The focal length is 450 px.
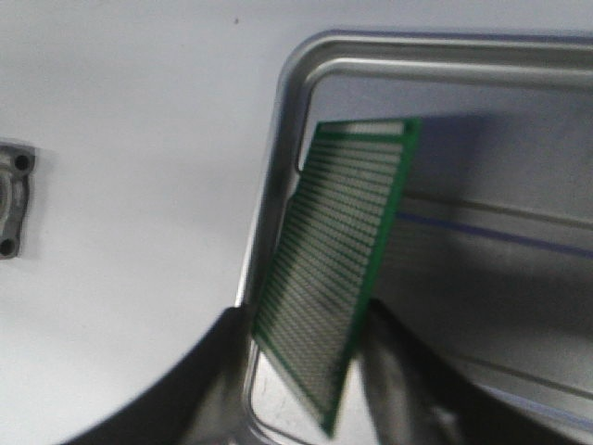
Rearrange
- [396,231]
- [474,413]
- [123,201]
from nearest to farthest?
[474,413]
[396,231]
[123,201]

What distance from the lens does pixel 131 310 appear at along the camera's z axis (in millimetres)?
183

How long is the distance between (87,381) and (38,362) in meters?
0.031

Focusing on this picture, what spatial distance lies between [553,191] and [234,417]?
0.098 meters

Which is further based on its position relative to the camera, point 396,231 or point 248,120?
point 248,120

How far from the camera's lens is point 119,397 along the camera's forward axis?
18.3cm

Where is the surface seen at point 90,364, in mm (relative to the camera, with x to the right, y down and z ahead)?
(-87, 63, 190)

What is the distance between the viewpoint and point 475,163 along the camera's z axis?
0.424 ft

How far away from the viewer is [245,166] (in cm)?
16.4

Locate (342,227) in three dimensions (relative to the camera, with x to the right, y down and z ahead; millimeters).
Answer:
(11, 4, 122)

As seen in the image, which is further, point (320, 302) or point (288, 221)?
point (288, 221)

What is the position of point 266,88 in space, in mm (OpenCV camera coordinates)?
(-12, -44, 161)

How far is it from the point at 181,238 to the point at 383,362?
104 mm

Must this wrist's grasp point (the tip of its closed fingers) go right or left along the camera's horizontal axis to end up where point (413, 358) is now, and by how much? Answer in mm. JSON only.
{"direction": "right", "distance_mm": 20}

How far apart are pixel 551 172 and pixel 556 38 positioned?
3.5cm

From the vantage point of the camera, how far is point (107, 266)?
0.620 ft

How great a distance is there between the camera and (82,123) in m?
0.198

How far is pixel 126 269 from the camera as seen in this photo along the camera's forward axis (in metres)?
0.185

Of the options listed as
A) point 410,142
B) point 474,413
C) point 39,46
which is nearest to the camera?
point 474,413

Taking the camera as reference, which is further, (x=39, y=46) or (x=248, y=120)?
(x=39, y=46)

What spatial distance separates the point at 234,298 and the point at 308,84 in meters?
0.079

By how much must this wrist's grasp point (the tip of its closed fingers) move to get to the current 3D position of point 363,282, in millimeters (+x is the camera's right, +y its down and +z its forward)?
(15, -15, -9)

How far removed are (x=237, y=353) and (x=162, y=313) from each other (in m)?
0.082

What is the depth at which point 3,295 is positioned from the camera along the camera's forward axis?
0.215 m

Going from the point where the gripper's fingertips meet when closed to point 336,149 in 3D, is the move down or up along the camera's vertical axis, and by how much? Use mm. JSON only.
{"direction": "up", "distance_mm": 51}

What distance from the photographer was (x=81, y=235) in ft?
0.643

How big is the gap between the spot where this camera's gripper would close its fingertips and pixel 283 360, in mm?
19
